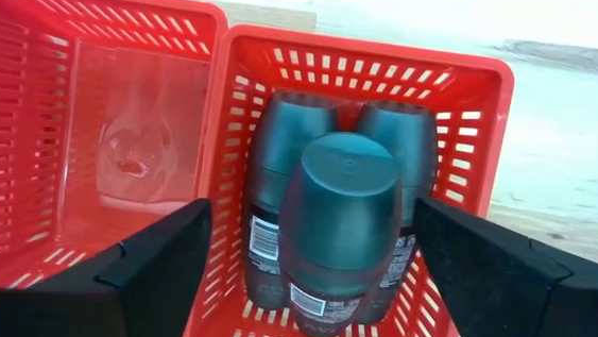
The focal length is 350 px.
viewer distance to pixel (342, 115) (inches): 6.7
pixel (299, 318) distance from lens (inches): 6.6
pixel (98, 325) vs pixel (505, 203) closest: pixel (98, 325)
distance camera to pixel (447, 325) (inches): 5.6
range to pixel (476, 203) (inches): 5.3
camera range to pixel (383, 68) (inches): 5.6
pixel (98, 325)–pixel (299, 318) distance (inches): 5.1
est. distance pixel (476, 203) to pixel (447, 325) (inches): 2.0
